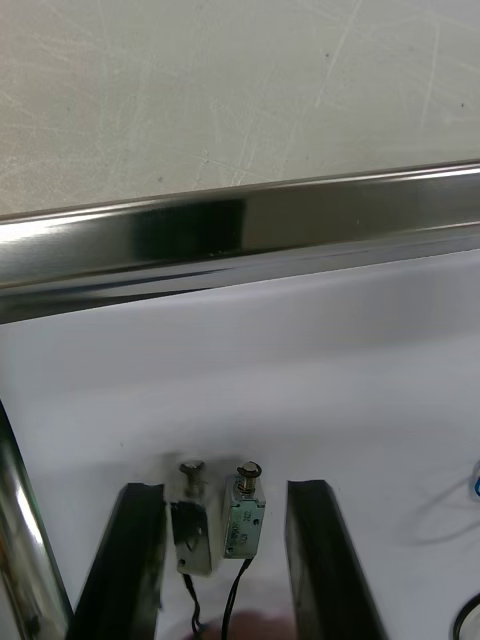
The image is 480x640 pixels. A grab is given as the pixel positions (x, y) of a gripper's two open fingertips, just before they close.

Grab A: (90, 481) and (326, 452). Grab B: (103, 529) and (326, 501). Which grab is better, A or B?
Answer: B

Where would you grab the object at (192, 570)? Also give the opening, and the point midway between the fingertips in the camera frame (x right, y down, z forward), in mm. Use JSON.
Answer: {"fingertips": [[138, 521], [294, 508]], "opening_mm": 47, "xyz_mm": [-4, 62, 117]}

